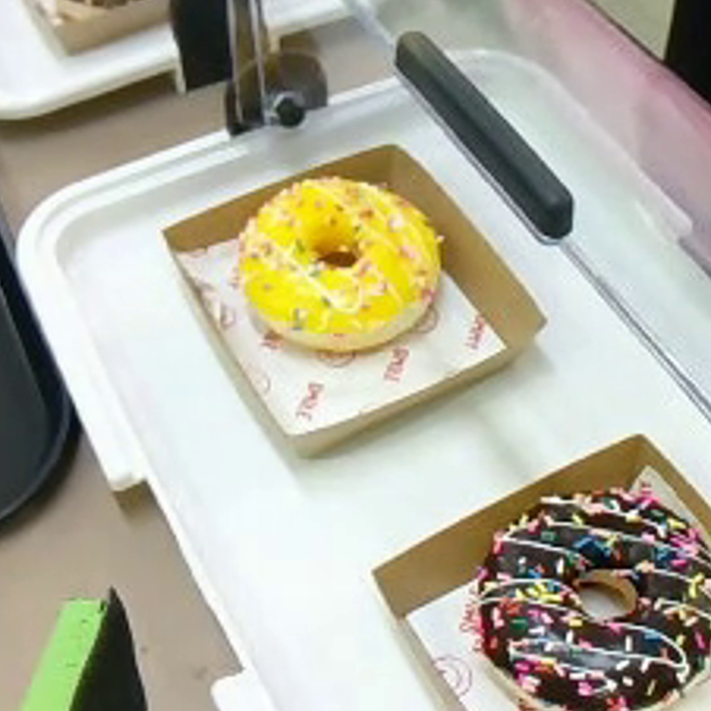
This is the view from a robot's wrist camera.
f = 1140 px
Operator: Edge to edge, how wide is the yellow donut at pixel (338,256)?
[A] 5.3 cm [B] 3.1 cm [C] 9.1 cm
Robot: [C] 9.1 cm
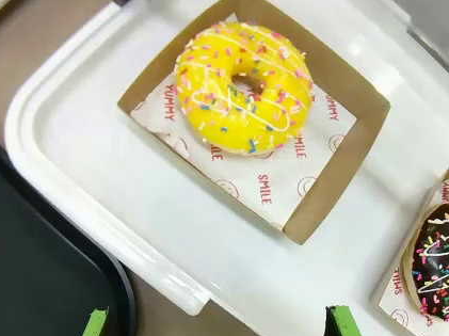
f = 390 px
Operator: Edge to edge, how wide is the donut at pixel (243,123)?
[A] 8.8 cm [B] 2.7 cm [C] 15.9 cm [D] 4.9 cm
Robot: [A] 8.8 cm
